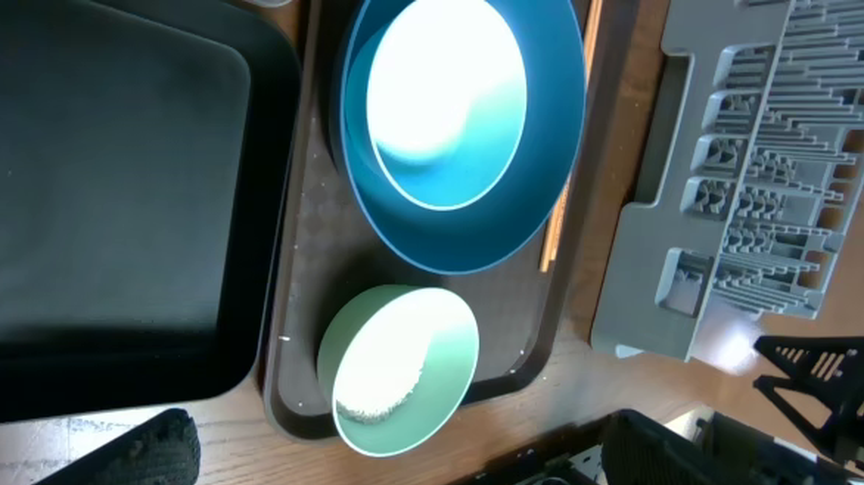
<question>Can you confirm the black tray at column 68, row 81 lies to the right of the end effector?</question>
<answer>No.</answer>
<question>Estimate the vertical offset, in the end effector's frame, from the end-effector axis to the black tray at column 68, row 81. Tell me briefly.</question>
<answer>It's 5.3 cm up.</answer>
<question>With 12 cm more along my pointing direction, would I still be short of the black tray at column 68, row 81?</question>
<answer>Yes.</answer>
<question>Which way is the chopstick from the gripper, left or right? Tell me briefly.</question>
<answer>The chopstick lies to the gripper's right.</answer>
